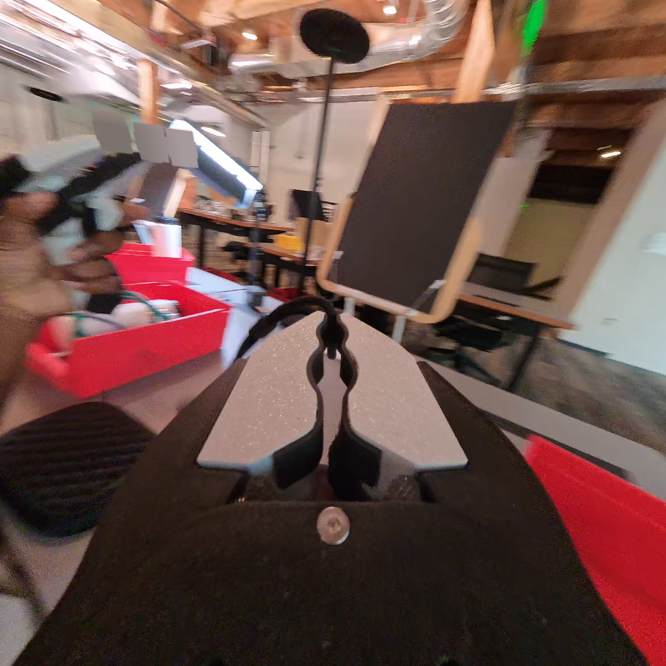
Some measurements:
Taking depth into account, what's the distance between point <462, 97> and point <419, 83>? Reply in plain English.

The distance of point <462, 97> from point <419, 83> is about 2.560 metres.

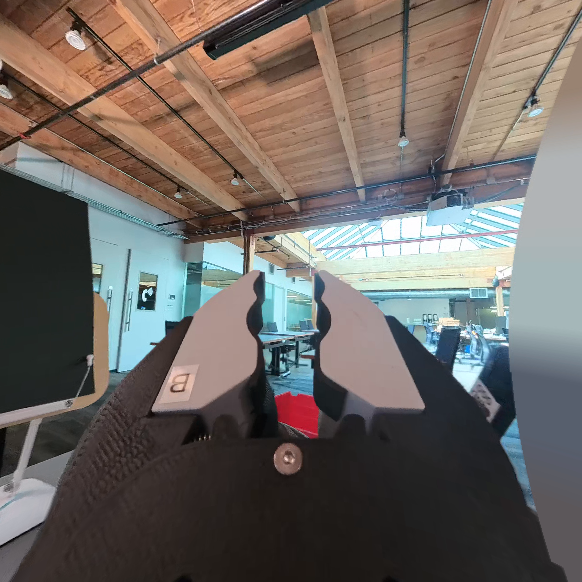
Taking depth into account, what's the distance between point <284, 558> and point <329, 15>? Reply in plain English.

The distance of point <284, 558> from point <329, 15> is about 2.976 metres.

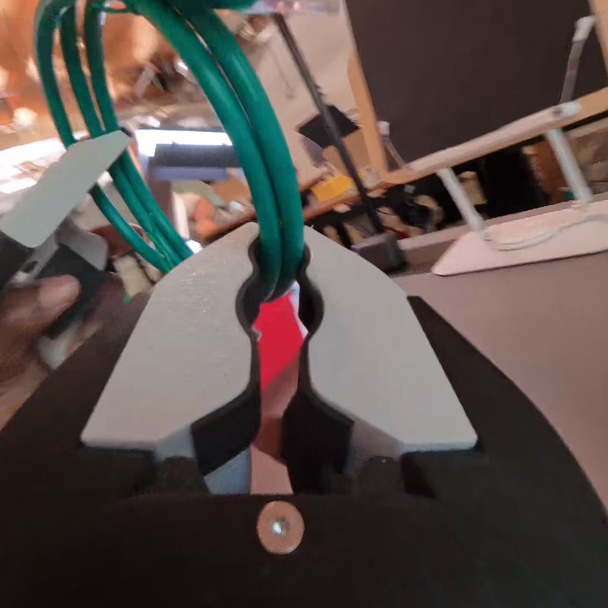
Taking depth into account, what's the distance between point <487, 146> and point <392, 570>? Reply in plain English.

The distance of point <487, 146> from point <392, 570> is about 0.550 metres.

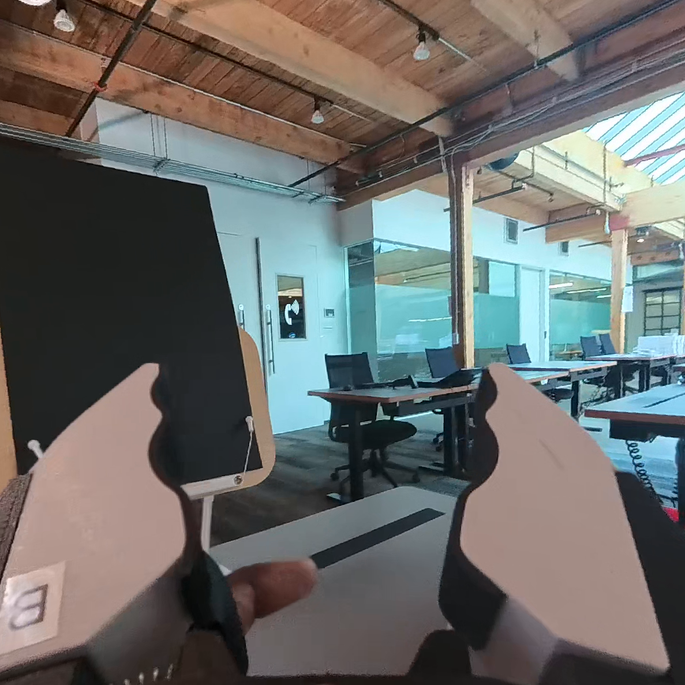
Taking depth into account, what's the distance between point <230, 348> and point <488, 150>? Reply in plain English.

The distance of point <230, 348> from point <488, 150> is about 4.932 metres.

